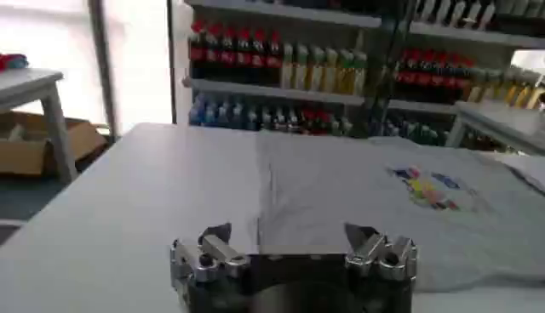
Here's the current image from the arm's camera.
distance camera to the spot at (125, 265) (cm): 28.5
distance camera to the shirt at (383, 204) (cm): 43.3
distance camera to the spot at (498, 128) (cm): 107.4
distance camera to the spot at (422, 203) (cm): 44.9
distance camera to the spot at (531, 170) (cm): 61.1
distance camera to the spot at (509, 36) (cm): 130.9
